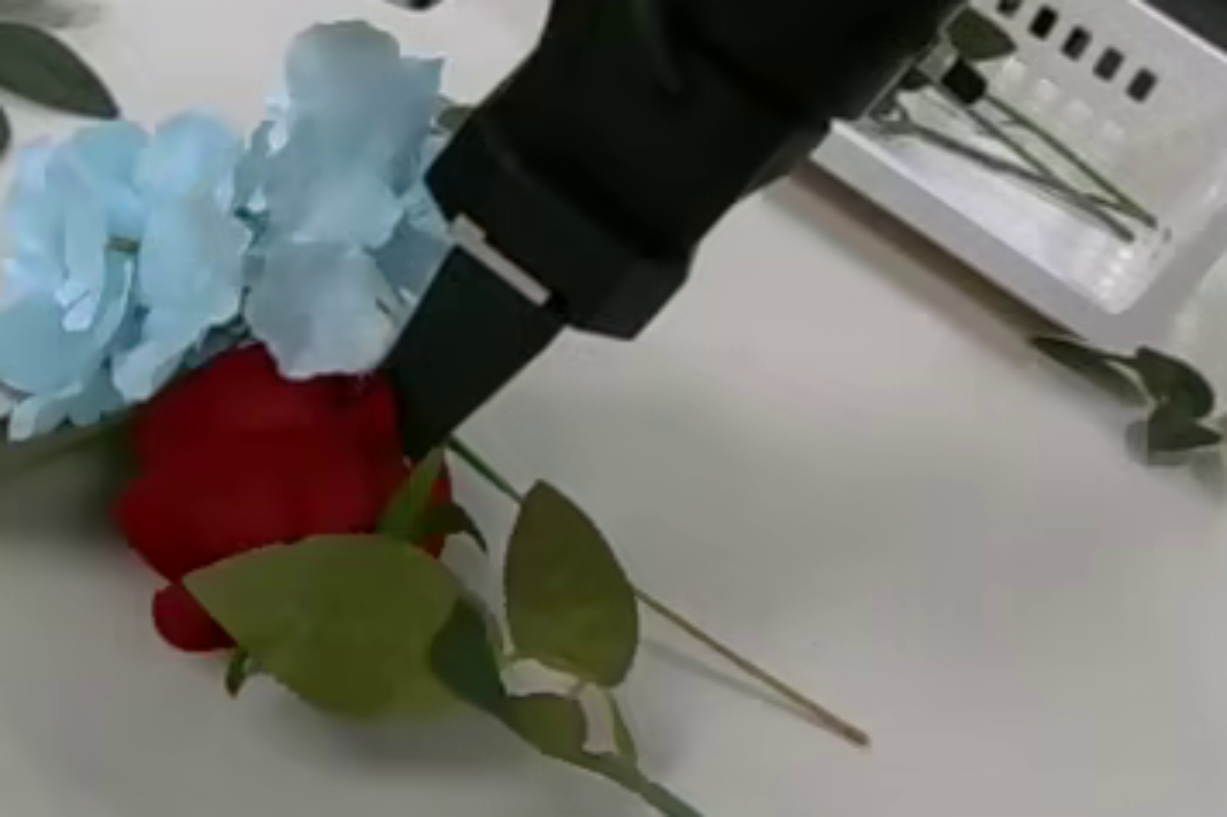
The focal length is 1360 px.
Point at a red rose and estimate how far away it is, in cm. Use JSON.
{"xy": [239, 449], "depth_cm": 31.7}
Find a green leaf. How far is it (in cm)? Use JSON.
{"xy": [566, 594], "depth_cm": 34.3}
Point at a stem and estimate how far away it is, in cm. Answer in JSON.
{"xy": [663, 801], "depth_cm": 36.4}
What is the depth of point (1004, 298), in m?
0.707
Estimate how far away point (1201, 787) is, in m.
0.482
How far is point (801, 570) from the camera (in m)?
0.476
